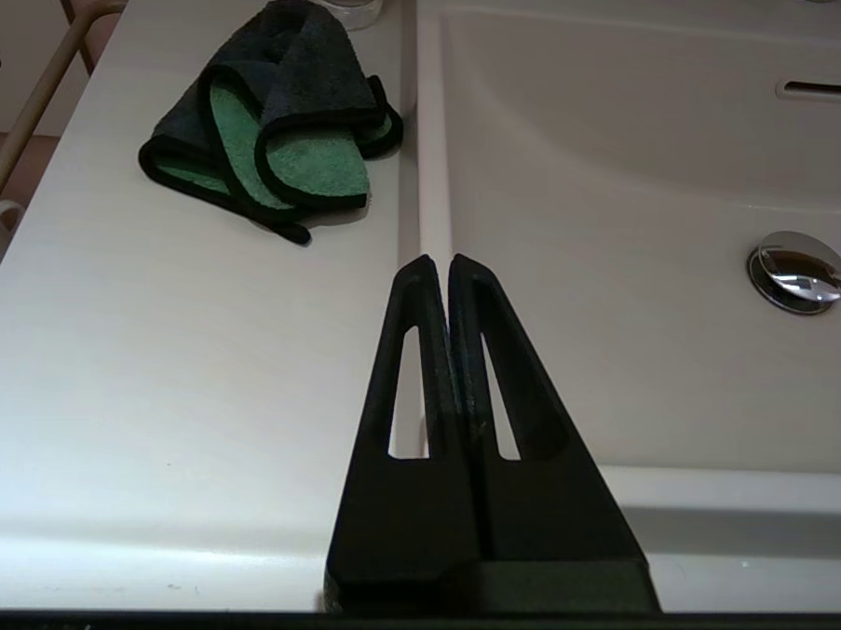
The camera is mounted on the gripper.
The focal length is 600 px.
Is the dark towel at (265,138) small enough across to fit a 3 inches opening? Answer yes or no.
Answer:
No.
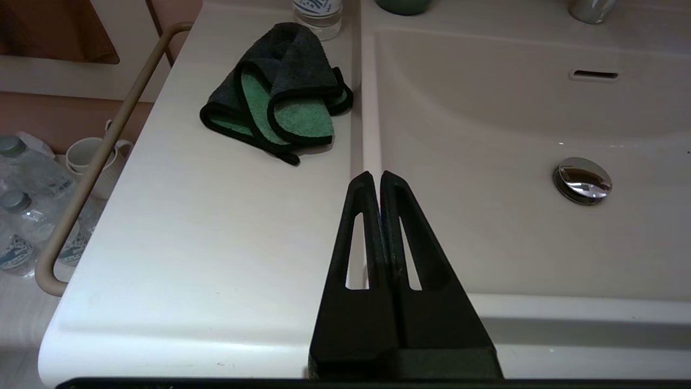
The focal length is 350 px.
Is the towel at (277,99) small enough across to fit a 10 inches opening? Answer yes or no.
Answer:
Yes.
